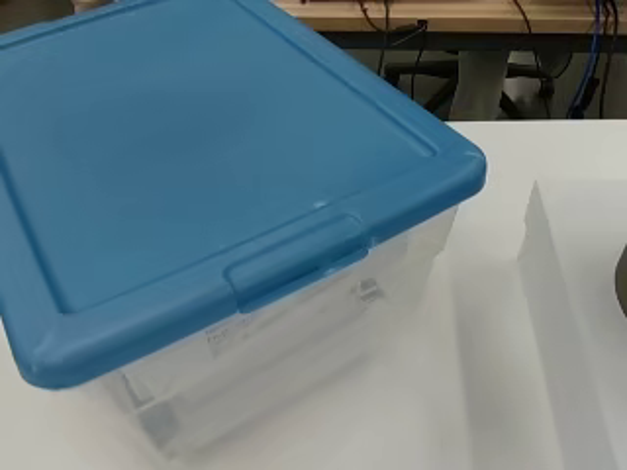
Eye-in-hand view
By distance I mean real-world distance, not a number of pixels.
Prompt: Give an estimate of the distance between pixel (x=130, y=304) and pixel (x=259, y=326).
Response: 98 millimetres.

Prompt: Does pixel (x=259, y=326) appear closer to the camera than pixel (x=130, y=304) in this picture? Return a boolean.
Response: False

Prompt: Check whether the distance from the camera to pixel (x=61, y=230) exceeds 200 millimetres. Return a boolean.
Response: True

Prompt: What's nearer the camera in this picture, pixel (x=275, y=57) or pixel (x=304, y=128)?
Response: Pixel (x=304, y=128).

